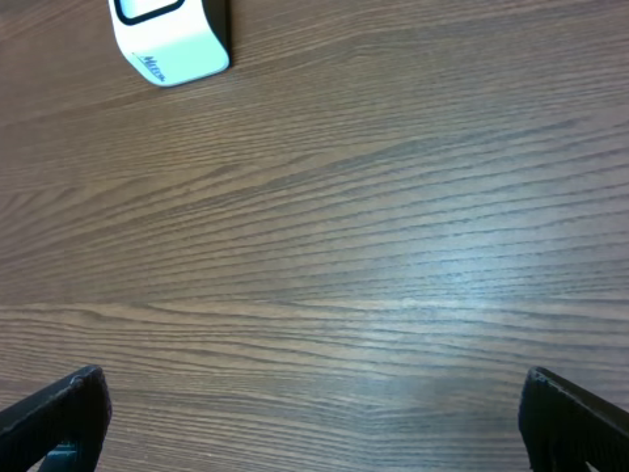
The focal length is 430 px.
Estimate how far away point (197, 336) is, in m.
0.352
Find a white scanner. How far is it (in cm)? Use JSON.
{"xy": [172, 32], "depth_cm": 35.3}
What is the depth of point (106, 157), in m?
0.427
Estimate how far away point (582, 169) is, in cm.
28.1
